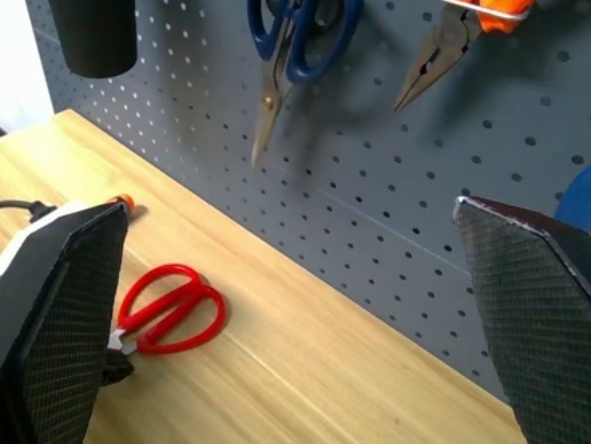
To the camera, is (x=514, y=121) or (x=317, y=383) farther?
(x=317, y=383)

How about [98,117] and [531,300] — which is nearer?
[531,300]

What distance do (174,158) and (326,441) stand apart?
1.156 feet

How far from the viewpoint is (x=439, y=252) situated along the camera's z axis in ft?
1.34

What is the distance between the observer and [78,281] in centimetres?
7.4

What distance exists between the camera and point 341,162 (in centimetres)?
42.4

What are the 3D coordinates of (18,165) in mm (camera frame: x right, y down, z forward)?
(-332, -67, 596)

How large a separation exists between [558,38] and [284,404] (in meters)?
0.30

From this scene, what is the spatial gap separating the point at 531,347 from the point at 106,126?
671 millimetres

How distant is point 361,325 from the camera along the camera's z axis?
1.496 feet

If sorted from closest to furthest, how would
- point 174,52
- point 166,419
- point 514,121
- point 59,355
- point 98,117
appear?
point 59,355, point 514,121, point 166,419, point 174,52, point 98,117

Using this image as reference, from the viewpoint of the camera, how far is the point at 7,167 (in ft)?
1.94

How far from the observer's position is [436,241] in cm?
40.2

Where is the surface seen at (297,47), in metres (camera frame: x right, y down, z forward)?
(0.001, -0.112, 0.330)

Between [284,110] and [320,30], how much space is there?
108 millimetres

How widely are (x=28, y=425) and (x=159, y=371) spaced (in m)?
0.38

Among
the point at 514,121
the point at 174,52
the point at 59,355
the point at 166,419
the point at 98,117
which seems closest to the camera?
the point at 59,355

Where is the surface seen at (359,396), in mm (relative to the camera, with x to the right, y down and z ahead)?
(47, 131, 411)

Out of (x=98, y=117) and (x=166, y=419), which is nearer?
(x=166, y=419)

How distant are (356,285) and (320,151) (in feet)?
0.41

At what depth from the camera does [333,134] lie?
41.1 cm

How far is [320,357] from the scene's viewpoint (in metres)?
0.43

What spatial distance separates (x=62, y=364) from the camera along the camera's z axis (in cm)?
6.9
